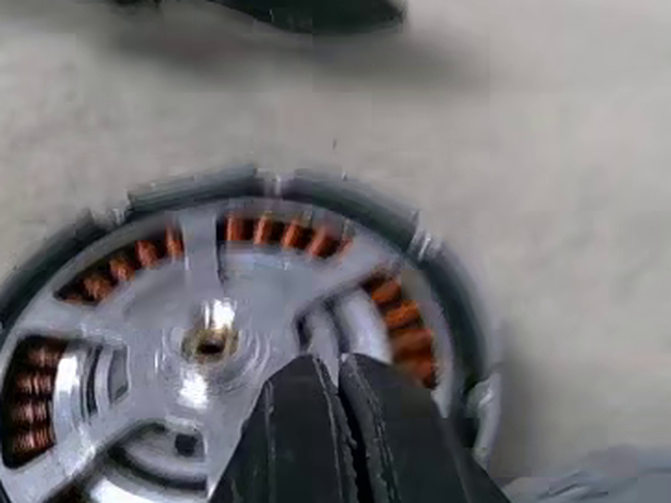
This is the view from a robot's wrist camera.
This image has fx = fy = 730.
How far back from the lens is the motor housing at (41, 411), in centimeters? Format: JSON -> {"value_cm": 12.1}
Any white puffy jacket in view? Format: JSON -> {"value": false}
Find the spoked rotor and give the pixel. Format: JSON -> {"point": [198, 348]}
